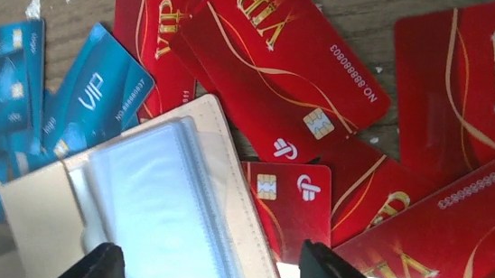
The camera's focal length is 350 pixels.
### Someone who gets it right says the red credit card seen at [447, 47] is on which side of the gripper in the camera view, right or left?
right

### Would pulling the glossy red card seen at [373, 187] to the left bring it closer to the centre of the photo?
yes

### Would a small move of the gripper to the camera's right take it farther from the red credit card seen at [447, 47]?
no

